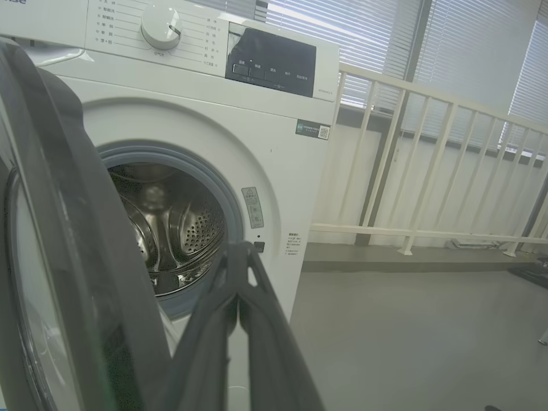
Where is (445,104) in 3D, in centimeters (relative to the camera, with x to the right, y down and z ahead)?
(91.7, -54.3, 160.3)

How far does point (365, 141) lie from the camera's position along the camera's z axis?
1.55m

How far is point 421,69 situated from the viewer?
1.49m

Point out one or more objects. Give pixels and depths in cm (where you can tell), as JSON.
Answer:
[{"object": "white railing", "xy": [439, 170], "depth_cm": 174.7}, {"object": "door", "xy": [51, 240]}]

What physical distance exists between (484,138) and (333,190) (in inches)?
37.97

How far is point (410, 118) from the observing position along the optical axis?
156.5 centimetres

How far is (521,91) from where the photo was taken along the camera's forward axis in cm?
173.3

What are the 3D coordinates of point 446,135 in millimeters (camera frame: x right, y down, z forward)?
(945, -386, 1651)

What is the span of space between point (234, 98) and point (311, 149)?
160 mm

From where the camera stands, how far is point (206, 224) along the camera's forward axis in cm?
51.0

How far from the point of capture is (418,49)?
1.44m

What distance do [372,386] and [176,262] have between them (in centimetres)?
71.2

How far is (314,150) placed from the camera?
50.7 cm

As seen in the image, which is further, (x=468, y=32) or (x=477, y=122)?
(x=477, y=122)

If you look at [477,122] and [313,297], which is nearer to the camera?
[313,297]

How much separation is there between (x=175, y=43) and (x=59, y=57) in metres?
0.15

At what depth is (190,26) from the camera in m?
0.40

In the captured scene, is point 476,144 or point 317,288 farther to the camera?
point 476,144
